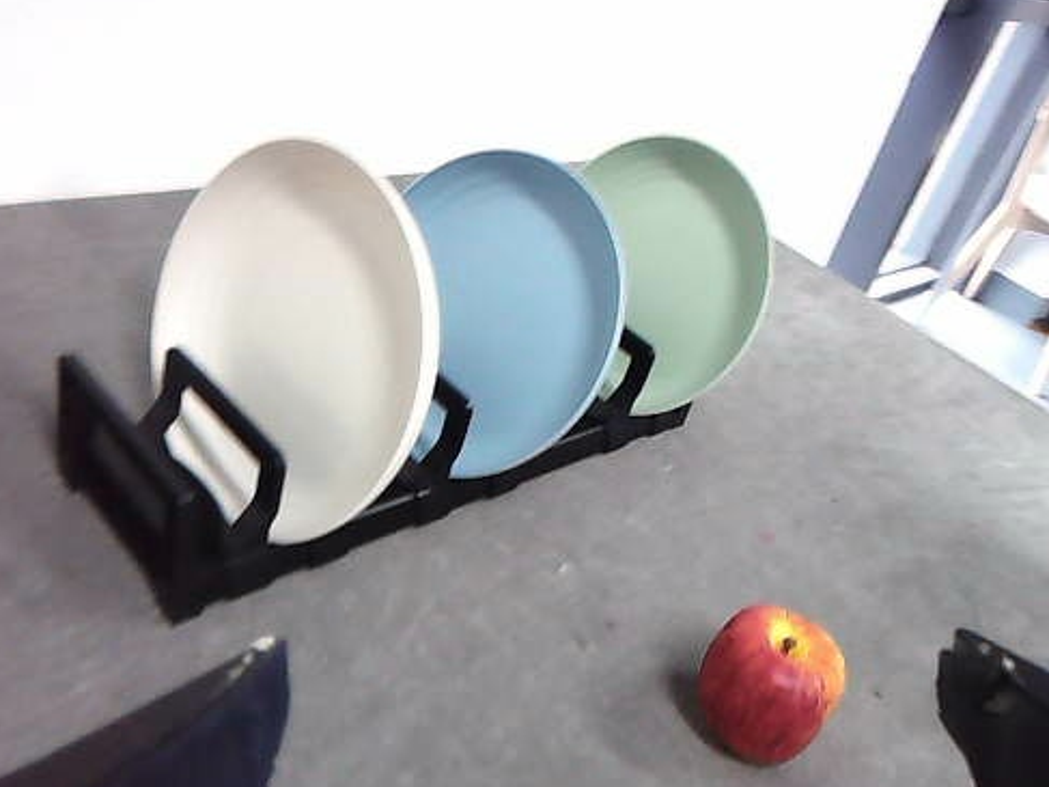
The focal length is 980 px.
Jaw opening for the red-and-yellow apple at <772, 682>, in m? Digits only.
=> 0.068
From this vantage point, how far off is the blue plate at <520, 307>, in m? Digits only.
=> 0.589
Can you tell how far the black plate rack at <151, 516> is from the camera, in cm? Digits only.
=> 46.5
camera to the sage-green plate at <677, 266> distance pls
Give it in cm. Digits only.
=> 70.1
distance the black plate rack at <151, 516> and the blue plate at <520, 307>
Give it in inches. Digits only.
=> 9.3
